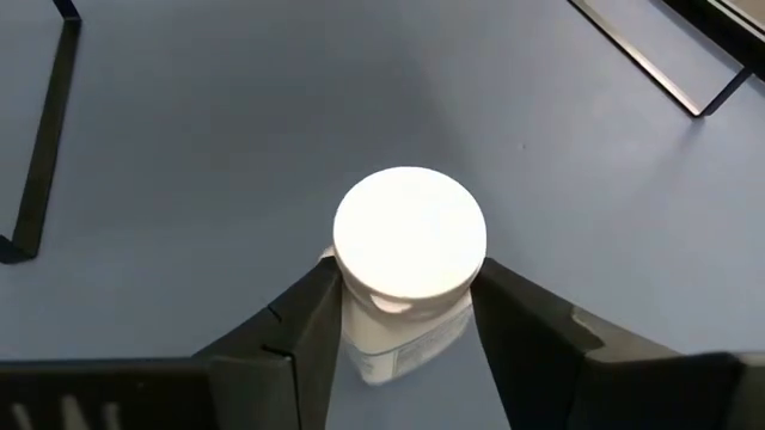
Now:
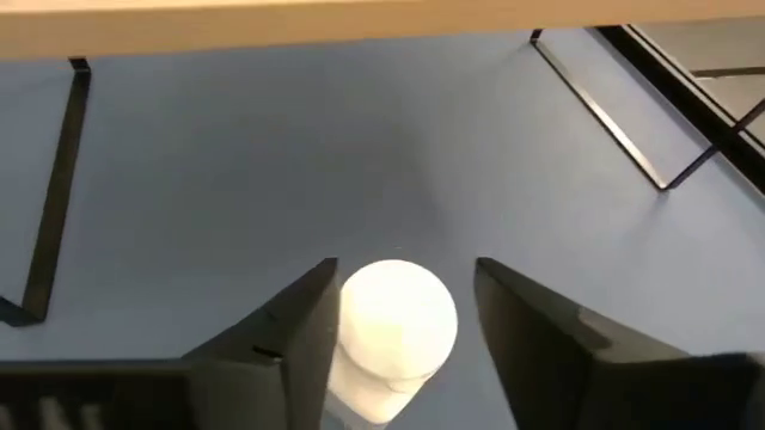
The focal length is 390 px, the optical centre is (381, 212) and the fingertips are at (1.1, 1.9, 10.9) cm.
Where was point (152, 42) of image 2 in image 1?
out of view
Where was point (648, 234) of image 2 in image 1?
[681, 163]
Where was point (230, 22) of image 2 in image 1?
out of view
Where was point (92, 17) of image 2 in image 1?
out of view
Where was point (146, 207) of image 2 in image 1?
[140, 148]
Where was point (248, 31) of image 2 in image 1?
out of view
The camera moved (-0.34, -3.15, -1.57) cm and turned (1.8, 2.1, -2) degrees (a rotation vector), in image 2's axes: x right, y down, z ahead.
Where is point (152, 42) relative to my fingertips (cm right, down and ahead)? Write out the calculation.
Same point in image 1: out of view, so can't triangulate
Estimated depth ≈ 9.8 cm
Right of the camera = (x − centre x) × depth / focal length = (152 − 381) × 9.8 / 390 = -5.8 cm
Down from the camera = (y − centre y) × depth / focal length = (42 − 212) × 9.8 / 390 = -4.3 cm
Offset = (right, down, depth) − fingertips = (-5.8, -4.3, 9.8) − (1.1, 1.9, 10.9) = (-6.9, -6.2, -1.1) cm
Would the fingertips close on that exact spot? no
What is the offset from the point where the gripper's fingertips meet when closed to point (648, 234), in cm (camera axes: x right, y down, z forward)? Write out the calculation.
Same point in image 1: (681, 163)
Lens distortion: small
Without the rotation = (681, 163) rotated by (-1.8, -2.1, 2) degrees = (659, 186)
Shift in y = 186 − 234 = -48 px
Pixels from centre = 186 − 212 = -26 px
Depth = (focal length × move down − pixels from centre × move ahead) / shift = (390 × (-3.15) − (-26) × (-1.57)) / (-48) = (-1228.5 − 40.82) / (-48) = -1269.32 / (-48) = 26.4 cm
Right of the camera ≈ 18.3 cm
Down from the camera ≈ 1.5 cm
Offset = (right, down, depth) − fingertips = (18.3, 1.5, 26.4) − (1.1, 1.9, 10.9) = (17.2, -0.4, 15.5) cm
Would the fingertips close on that exact spot? no
